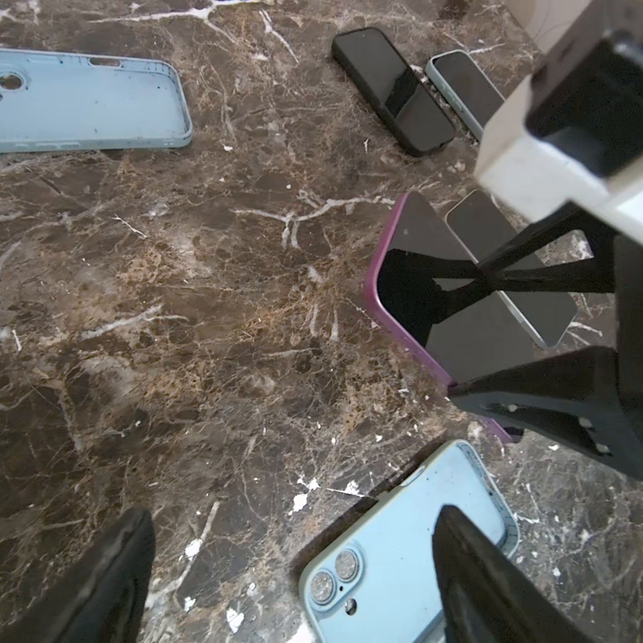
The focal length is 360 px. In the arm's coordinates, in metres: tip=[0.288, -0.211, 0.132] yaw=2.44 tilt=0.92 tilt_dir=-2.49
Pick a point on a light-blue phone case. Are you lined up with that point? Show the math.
Light-blue phone case: pixel (27, 101)
Spot straight below the gripper: (227, 510)
Error right in the picture ≈ -0.157 m
Error up in the picture ≈ 0.242 m
Picture right, in the arm's axes = (cos(yaw), sin(yaw)) = (cos(2.44), sin(2.44)) = (-0.764, 0.645)
Picture up, in the arm's axes = (-sin(yaw), cos(yaw)) = (-0.645, -0.764)
Move = error right × picture right + error up × picture up = -0.157 × (-0.764, 0.645) + 0.242 × (-0.645, -0.764) = (-0.036, -0.286) m
New position = tip + move = (0.288, -0.211) + (-0.036, -0.286) = (0.252, -0.497) m
Distance to move = √((-0.036)² + (-0.286)²) = 0.288 m
Lined up (within 0.02 m)? 0.288 ≥ 0.02, so no
